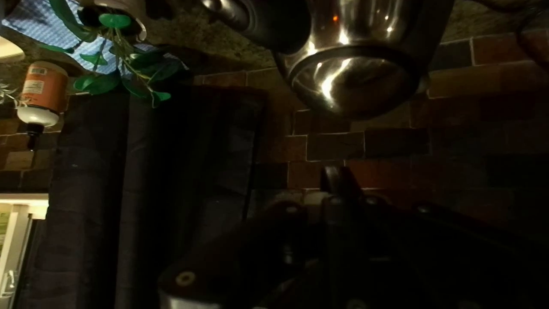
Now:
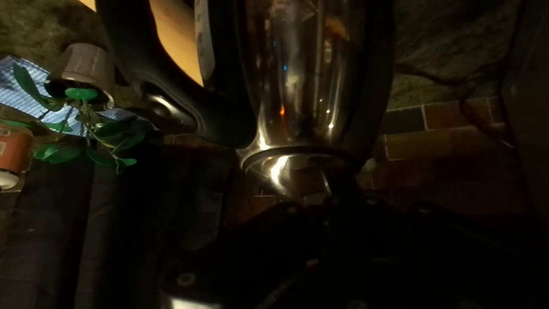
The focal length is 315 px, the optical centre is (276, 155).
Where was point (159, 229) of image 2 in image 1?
[193, 167]
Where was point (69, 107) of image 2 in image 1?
[103, 38]
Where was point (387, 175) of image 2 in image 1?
[426, 114]
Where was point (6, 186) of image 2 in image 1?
[48, 123]
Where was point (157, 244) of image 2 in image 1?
[192, 181]
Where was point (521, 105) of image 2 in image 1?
out of view
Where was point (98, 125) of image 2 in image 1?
[132, 56]
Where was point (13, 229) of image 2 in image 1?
[58, 165]
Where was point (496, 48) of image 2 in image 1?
out of view
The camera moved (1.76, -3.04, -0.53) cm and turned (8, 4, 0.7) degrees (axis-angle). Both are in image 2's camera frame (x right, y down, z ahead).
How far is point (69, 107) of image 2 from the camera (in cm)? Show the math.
Match in image 1: (103, 38)
Lens distortion: small
Corrected for the turn = (103, 38) rotated by (-8, -4, -0.7) degrees = (80, 84)
Parallax in y = 84 − 107 = -23 px
Pixels from centre = 84 − 155 = -71 px
Depth = (focal length × move down − pixels from centre × move ahead) / parallax = (315 × (-3.04) − (-71) × (-0.53)) / (-23) = (-957.6 − 37.63) / (-23) = -995.23 / (-23) = 43.3 cm
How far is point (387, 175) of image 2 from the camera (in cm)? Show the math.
Match in image 1: (426, 114)
Lens distortion: small
Corrected for the turn = (426, 114) rotated by (-8, -4, -0.7) degrees = (398, 157)
Parallax in y = 157 − 175 = -18 px
Pixels from centre = 157 − 155 = 2 px
Depth = (focal length × move down − pixels from centre × move ahead) / parallax = (315 × (-3.04) − 2 × (-0.53)) / (-18) = (-957.6 − (-1.06)) / (-18) = -956.54 / (-18) = 53.1 cm
